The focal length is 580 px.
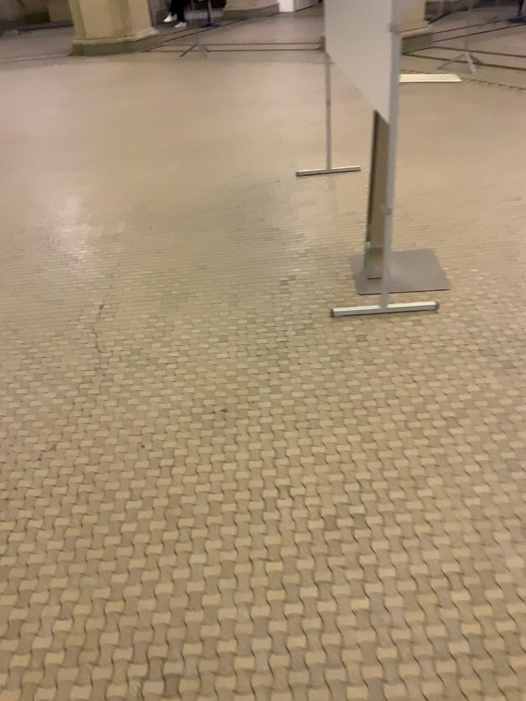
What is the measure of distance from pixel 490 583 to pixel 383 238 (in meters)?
1.46

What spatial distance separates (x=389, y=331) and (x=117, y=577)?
1356mm

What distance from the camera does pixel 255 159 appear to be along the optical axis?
432 cm

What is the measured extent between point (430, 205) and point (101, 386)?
2161 millimetres

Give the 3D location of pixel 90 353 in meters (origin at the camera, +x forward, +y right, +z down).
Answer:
(2.36, -0.69, 0.04)

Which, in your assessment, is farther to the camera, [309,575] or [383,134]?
[383,134]

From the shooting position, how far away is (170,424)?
6.42 feet

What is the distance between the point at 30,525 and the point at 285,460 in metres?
0.76

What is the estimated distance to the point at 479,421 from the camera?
1.84m

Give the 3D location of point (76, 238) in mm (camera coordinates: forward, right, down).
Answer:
(3355, -1069, -605)

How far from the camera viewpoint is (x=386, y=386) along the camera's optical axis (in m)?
2.02

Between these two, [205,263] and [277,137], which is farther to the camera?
[277,137]

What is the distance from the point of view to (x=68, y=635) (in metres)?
1.37

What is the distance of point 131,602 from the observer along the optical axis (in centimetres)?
142

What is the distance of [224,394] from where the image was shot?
2062mm

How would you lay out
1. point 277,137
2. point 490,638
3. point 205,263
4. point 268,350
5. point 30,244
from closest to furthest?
point 490,638
point 268,350
point 205,263
point 30,244
point 277,137

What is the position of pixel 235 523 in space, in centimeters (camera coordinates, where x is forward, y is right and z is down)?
(159, -7, 49)

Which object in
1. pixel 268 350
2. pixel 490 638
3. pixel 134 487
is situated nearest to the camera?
pixel 490 638

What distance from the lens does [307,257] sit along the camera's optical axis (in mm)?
2900

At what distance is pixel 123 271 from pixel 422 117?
127 inches

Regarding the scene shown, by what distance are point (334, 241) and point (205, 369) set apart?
1209mm

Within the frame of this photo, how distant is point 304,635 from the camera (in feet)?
4.31

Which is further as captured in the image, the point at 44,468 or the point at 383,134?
the point at 383,134
